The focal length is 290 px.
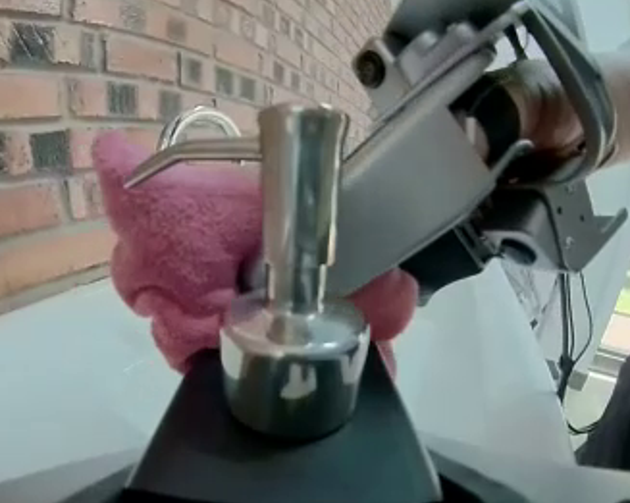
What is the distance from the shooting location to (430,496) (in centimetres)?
5.7

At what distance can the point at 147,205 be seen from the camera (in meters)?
0.069

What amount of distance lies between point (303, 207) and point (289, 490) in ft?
0.229

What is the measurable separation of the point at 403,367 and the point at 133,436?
286 mm

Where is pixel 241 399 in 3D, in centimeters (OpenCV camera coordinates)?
(-2.0, 4.1, 7.2)

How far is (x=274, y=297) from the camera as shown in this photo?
7.4 centimetres

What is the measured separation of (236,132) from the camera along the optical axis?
419 millimetres

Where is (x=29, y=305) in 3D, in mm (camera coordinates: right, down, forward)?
(-327, 52, 239)

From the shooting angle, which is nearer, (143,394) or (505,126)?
(505,126)

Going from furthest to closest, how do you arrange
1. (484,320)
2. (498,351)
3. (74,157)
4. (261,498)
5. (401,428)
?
1. (484,320)
2. (498,351)
3. (74,157)
4. (401,428)
5. (261,498)

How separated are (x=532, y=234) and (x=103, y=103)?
438 millimetres

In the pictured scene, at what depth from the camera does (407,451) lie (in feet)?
0.227

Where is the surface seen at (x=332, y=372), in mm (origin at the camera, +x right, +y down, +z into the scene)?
(5, 31, 71)

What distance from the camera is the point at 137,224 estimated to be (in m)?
0.070

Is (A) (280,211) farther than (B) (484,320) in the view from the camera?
No

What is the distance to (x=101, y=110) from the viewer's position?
0.973ft

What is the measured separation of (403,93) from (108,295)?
383mm

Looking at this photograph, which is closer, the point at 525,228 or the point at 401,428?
the point at 401,428

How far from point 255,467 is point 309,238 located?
0.062m

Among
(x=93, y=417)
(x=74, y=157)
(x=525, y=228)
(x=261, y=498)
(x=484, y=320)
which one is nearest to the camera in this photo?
(x=261, y=498)

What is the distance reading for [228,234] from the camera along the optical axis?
0.255ft

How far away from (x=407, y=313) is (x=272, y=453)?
61 millimetres

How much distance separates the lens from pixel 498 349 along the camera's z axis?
0.348 meters
